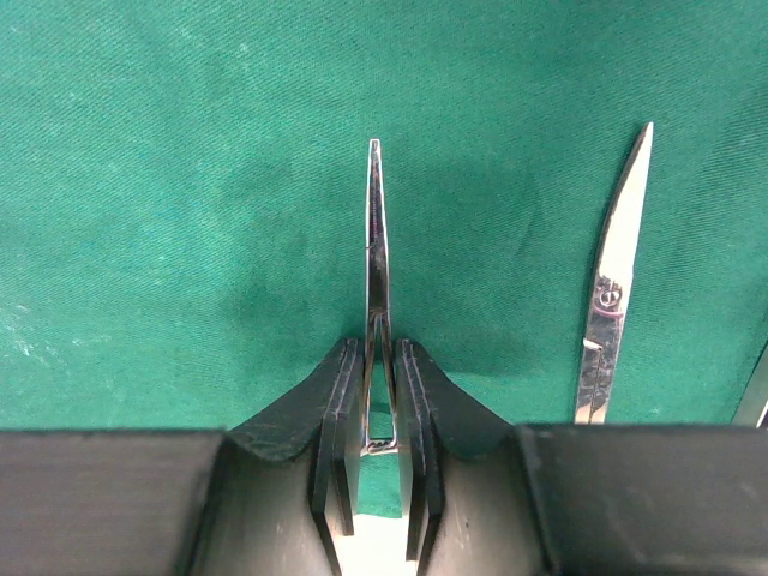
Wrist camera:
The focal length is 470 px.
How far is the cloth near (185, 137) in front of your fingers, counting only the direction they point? About 0.7 in.
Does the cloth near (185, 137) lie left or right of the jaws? Left, I think.
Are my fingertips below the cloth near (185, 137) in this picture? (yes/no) Yes.
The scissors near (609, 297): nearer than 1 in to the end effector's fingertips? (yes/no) no
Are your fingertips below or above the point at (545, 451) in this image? In the image, the fingertips are above the point at (545, 451).
